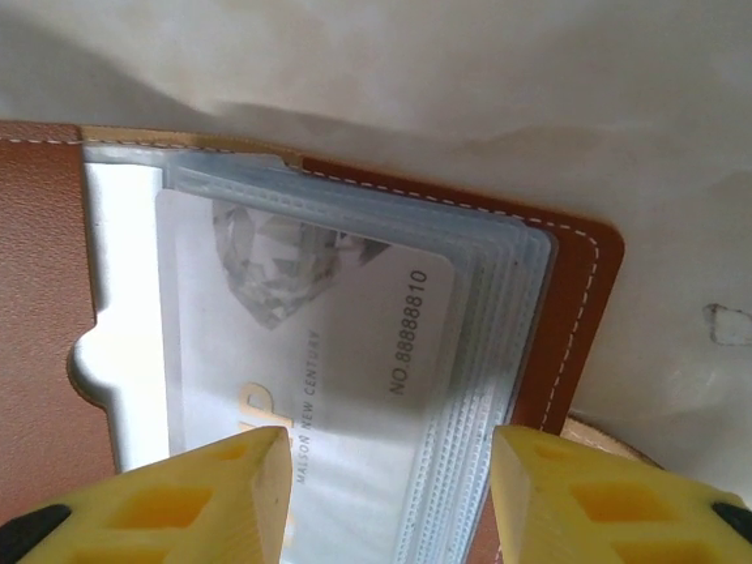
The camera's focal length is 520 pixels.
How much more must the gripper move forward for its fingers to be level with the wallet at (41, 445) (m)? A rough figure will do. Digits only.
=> 0.02
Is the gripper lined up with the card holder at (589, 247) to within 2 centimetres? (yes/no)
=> no
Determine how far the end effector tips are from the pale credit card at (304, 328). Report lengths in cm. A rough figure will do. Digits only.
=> 3
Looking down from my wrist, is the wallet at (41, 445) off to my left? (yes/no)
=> yes
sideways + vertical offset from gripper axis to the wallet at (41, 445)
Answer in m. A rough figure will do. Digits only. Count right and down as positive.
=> -0.08, 0.02
